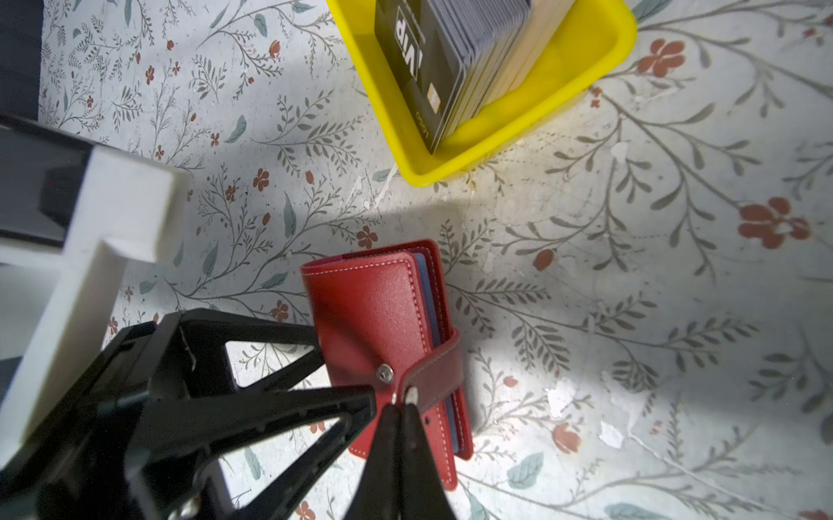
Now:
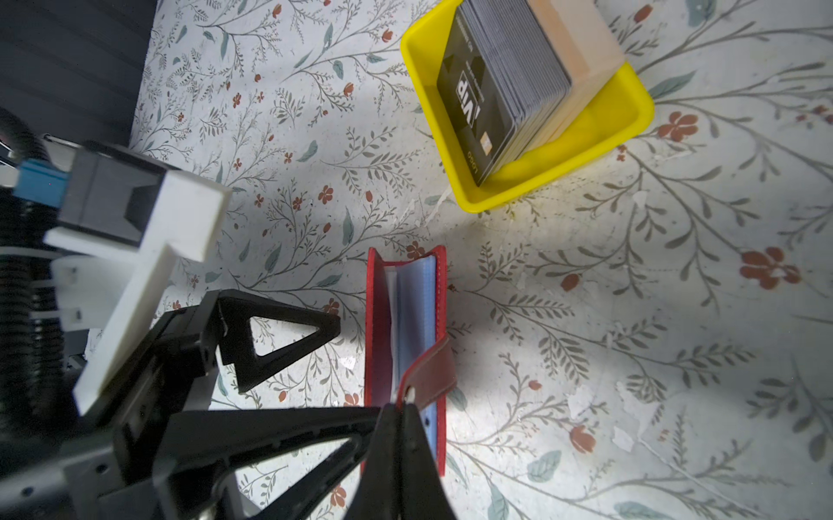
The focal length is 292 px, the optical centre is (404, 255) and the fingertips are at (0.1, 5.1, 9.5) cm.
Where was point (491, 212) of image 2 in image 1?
[448, 183]
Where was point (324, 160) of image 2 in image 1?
[255, 138]
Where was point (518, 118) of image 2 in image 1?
[466, 58]
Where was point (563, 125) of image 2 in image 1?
[525, 67]
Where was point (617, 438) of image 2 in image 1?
[604, 434]
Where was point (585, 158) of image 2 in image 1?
[552, 104]
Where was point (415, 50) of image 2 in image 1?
out of view
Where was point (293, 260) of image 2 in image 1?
[232, 260]
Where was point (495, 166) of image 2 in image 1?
[447, 126]
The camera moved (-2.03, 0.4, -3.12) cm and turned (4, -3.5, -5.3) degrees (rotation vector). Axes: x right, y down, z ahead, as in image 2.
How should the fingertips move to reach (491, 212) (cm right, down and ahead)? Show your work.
Same point in image 1: (448, 183)
Lens distortion: small
With the camera's turn undone = (448, 183) rotated by (-4, 3.5, 5.3) degrees = (471, 209)
Parallax in x = 471 - 491 = -20 px
Pixels from centre = 471 - 404 = 67 px
Depth = (focal length * move right - pixels from centre * move ahead) / parallax = (292 * (-2.03) - 67 * (-3.12)) / (-20) = (-592.76 - (-209.04)) / (-20) = -383.72 / (-20) = 19.2 cm
Right of the camera = (x - centre x) * depth / focal length = (491 - 404) * 19.2 / 292 = 5.7 cm
Down from the camera = (y - centre y) * depth / focal length = (212 - 255) * 19.2 / 292 = -2.8 cm
From the fingertips = (right, down, depth) - fingertips = (5.7, -2.8, 19.2) - (0.1, 5.1, 9.5) = (5.6, -7.9, 9.7) cm
Between the fingers? no
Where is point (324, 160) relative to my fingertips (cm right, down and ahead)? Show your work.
Same point in image 1: (255, 138)
Lens distortion: small
With the camera's turn undone = (255, 138) rotated by (-4, 3.5, 5.3) degrees = (290, 152)
Parallax in x = 290 - 324 = -34 px
Pixels from centre = 290 - 404 = -114 px
Depth = (focal length * move right - pixels from centre * move ahead) / parallax = (292 * (-2.03) - (-114) * (-3.12)) / (-34) = (-592.76 - 355.68) / (-34) = -948.44 / (-34) = 27.9 cm
Right of the camera ≈ -7.6 cm
Down from the camera ≈ -8.5 cm
From the fingertips = (right, down, depth) - fingertips = (-7.6, -8.5, 27.9) - (0.1, 5.1, 9.5) = (-7.7, -13.6, 18.4) cm
Between the fingers? no
